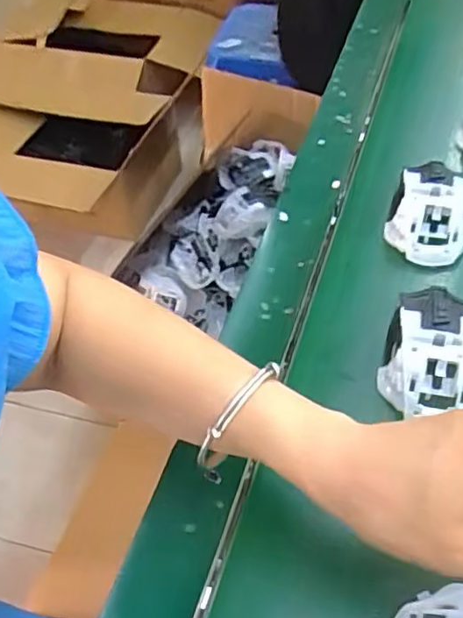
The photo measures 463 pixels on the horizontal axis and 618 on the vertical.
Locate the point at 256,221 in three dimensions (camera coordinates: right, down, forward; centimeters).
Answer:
(3.9, -12.2, 93.4)

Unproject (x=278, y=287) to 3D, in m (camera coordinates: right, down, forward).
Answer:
(0.037, -0.013, 0.475)

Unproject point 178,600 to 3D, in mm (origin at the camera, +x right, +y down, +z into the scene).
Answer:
(-30, 162, 305)

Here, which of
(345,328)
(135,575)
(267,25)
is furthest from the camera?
(267,25)

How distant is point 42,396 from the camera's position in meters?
1.30

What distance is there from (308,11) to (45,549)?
1.16 metres

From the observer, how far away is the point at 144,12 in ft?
6.53

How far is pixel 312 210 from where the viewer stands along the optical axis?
0.53m

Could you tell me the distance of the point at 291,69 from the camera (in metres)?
1.37

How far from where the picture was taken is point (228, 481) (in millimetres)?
355

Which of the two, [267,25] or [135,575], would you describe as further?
[267,25]

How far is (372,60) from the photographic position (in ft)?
2.28

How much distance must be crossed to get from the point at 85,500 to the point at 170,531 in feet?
3.06

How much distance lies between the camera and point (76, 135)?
1.72 meters

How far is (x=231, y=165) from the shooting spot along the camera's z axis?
1.03 metres

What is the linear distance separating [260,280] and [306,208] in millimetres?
91

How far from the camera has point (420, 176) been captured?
0.51m

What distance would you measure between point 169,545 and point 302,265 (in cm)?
24.9

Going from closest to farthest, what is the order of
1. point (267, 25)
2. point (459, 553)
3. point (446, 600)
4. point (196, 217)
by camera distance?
point (459, 553)
point (446, 600)
point (196, 217)
point (267, 25)

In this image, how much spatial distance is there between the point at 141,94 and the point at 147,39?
0.29 meters

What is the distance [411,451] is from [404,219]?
283 millimetres

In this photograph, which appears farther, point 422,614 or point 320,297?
point 320,297

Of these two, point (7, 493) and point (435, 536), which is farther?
point (7, 493)
